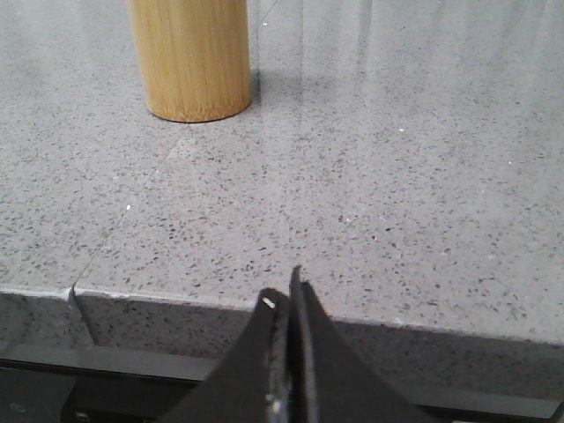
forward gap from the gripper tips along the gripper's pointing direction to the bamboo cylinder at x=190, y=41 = 7.7 inches
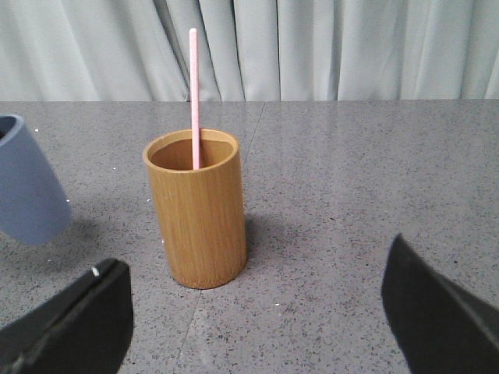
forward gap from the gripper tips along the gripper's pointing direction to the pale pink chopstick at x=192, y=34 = 10.3 inches
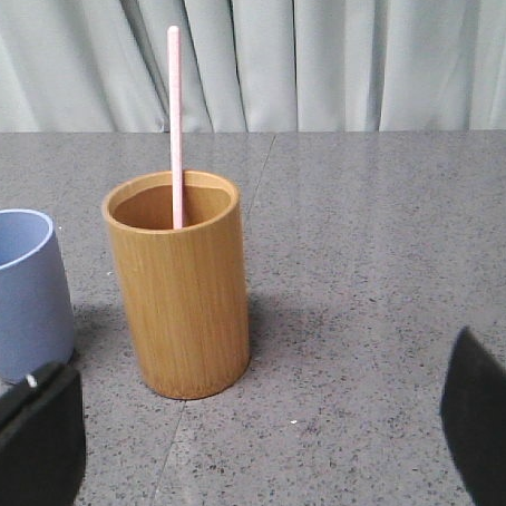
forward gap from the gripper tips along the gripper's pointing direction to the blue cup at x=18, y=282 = 8.1 inches
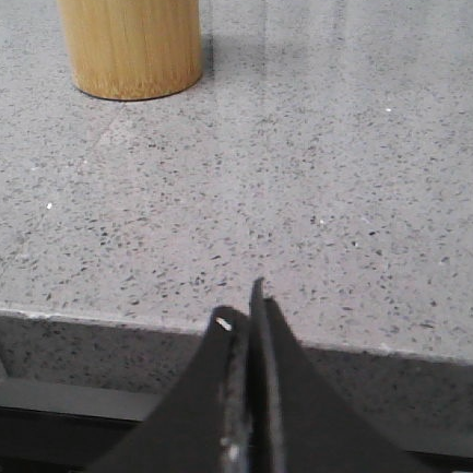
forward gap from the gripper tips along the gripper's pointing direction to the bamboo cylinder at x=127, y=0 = 7.7 inches
